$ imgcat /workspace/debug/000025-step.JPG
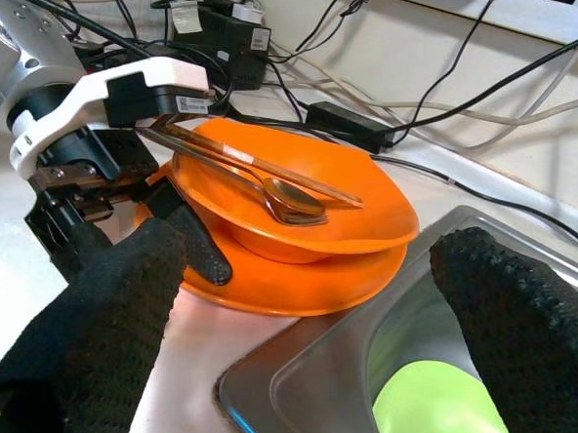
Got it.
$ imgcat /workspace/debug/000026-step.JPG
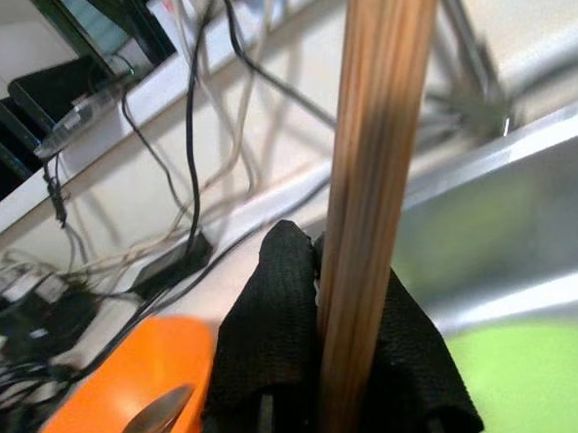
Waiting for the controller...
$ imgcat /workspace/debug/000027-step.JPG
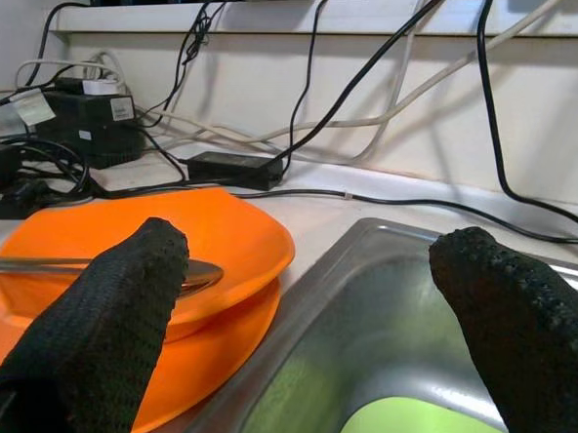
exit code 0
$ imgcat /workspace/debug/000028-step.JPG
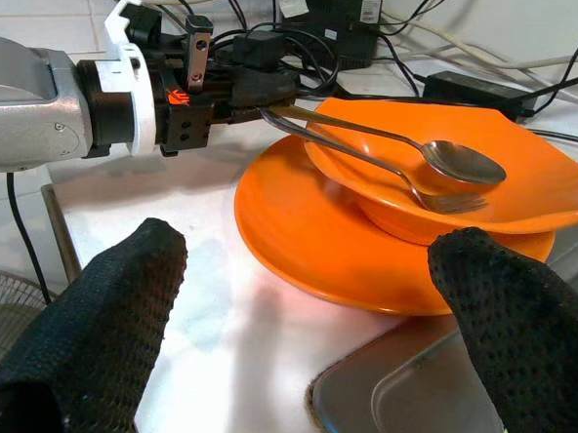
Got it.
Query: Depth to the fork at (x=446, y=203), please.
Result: 291 mm
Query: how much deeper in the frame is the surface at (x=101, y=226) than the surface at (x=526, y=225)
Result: 76 mm
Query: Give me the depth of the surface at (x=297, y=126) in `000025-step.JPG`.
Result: 567 mm
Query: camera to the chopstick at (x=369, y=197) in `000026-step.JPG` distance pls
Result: 56 mm
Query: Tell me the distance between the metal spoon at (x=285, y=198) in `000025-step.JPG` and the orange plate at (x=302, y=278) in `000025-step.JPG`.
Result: 68 mm
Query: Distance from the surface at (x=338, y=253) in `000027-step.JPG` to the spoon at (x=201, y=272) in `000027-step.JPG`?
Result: 141 mm
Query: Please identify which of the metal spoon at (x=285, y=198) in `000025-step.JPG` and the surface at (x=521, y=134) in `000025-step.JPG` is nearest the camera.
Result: the metal spoon at (x=285, y=198) in `000025-step.JPG`
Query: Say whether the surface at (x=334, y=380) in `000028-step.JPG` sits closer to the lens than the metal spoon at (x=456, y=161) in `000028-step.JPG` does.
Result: yes
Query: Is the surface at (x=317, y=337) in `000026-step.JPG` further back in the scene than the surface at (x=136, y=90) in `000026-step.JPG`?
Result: no
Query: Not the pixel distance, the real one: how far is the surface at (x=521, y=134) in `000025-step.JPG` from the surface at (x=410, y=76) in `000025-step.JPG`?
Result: 172 mm
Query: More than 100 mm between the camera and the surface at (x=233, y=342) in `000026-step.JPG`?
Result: no
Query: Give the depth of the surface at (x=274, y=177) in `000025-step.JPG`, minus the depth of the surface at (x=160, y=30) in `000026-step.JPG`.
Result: -167 mm
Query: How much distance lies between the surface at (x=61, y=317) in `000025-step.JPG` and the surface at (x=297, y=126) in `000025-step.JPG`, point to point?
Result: 528 mm
